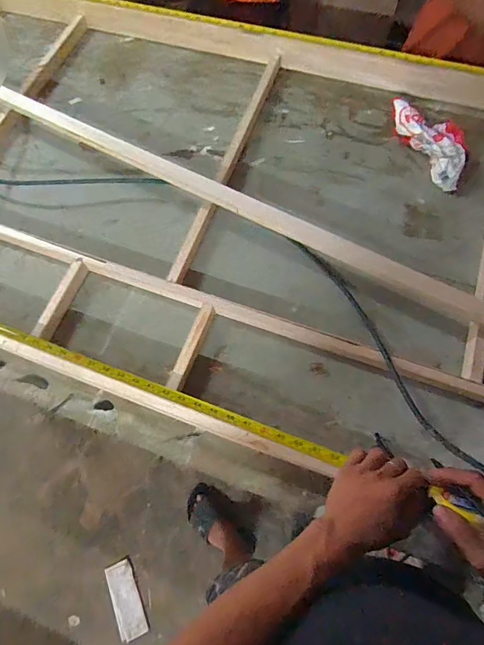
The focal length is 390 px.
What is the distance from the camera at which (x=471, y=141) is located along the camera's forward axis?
0.80 meters

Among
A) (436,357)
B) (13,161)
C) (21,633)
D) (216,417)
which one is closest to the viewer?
(216,417)

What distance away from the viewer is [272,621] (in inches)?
15.15

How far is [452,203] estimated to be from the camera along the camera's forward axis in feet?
2.31

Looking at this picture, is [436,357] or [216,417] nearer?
[216,417]

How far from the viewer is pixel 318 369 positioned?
0.61 metres

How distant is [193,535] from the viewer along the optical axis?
1248 mm

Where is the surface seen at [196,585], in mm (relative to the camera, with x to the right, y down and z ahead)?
(-138, 807, 1194)

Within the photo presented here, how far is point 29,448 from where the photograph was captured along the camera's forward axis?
1.40 metres

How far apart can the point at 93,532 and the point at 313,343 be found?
1.13 meters

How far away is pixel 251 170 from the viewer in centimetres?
76.1

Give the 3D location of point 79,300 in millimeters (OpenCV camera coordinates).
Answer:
(-283, -38, 679)

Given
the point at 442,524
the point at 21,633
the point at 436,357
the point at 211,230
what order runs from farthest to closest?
the point at 21,633
the point at 211,230
the point at 436,357
the point at 442,524

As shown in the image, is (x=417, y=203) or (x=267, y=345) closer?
(x=267, y=345)

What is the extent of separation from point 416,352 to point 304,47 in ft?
2.20

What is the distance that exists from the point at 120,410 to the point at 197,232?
1.083 ft

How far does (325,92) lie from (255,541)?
1.27 metres

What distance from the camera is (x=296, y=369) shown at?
0.62 m

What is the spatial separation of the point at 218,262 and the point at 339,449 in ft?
1.22

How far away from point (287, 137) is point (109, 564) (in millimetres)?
1355

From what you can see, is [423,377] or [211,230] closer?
[423,377]

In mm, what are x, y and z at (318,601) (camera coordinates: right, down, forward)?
(79, 288, 402)

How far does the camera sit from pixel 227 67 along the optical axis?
873mm
